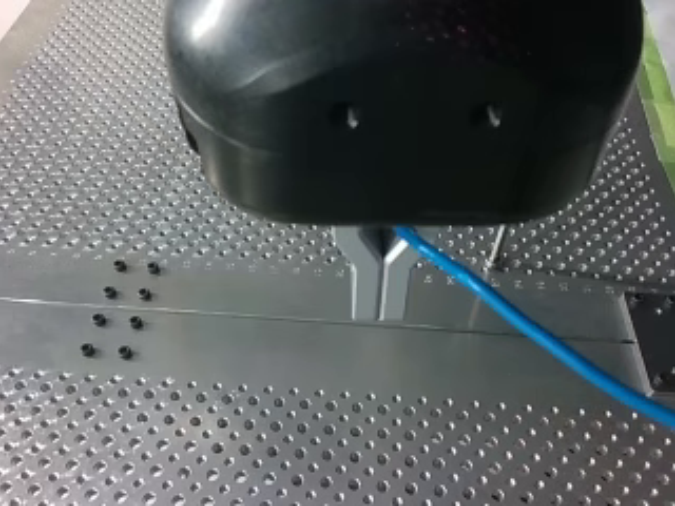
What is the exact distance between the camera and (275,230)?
61.1cm

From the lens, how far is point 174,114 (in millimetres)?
728

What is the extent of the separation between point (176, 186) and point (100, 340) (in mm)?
191

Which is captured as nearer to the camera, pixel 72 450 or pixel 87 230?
pixel 72 450

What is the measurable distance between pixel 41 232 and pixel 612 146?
1.953 ft

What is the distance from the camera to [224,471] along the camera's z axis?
450 mm

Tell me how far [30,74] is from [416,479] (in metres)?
0.650

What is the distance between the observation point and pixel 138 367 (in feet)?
1.657

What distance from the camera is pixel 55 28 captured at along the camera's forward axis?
844 mm

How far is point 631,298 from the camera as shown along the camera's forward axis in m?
0.560

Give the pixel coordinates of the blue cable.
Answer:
(553,353)

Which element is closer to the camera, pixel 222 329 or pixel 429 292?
pixel 222 329

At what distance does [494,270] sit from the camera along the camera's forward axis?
0.585 m

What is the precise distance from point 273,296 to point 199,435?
139 millimetres

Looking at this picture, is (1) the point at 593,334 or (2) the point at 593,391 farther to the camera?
(1) the point at 593,334

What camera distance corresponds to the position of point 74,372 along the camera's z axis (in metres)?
0.500

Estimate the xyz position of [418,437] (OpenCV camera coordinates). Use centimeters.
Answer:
(6.0, 13.7, 47.1)

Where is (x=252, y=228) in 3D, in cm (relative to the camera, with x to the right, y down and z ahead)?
(-8.2, -2.3, 61.2)
